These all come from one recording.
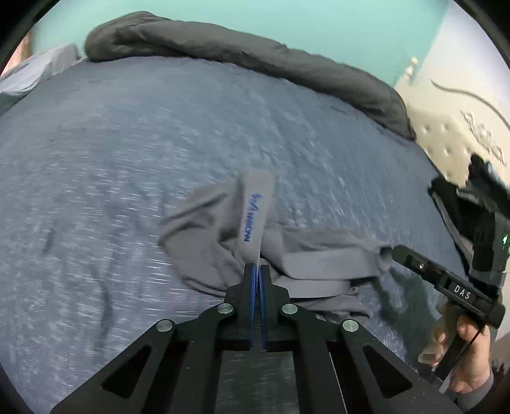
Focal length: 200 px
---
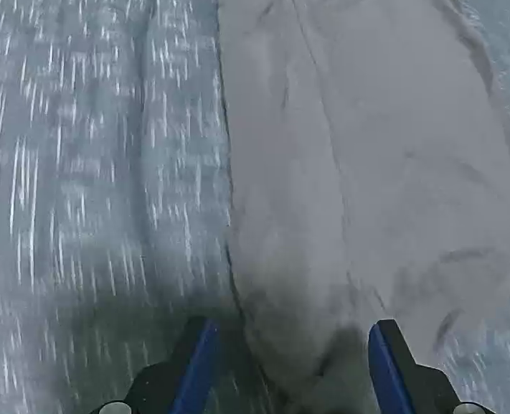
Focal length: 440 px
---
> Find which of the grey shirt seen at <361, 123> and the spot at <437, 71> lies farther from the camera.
The spot at <437, 71>, I'd say.
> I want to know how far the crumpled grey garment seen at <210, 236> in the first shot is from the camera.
Somewhere near 16.6cm.
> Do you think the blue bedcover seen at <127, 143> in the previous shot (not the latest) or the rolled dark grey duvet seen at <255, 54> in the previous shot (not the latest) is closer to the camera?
The closer one is the blue bedcover.
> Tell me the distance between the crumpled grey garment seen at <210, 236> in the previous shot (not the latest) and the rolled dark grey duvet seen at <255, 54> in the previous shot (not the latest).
About 74.0cm, straight-line.
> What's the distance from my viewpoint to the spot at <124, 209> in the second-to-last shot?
Looks like 15.8cm.
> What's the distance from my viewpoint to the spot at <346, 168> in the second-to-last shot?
About 34.9cm.
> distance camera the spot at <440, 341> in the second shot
Roughly 17.7cm.
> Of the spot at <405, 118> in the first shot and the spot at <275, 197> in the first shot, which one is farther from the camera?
My answer is the spot at <405, 118> in the first shot.
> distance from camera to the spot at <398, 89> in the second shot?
Its depth is about 21.4cm.
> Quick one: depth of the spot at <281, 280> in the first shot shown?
15.9cm or so.
